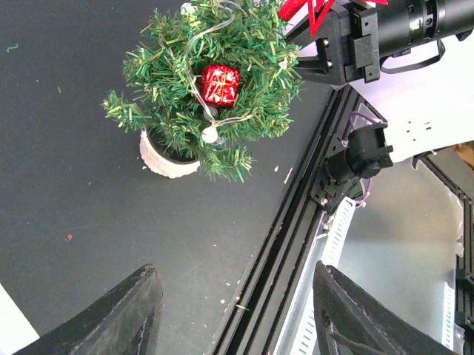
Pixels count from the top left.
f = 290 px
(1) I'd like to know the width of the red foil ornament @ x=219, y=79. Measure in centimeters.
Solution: about 3 cm
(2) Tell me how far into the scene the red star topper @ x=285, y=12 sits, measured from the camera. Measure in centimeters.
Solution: about 23 cm
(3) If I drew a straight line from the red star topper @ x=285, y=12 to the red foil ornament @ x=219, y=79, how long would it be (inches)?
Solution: about 3 in
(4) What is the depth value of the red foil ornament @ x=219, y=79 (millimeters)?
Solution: about 262 mm
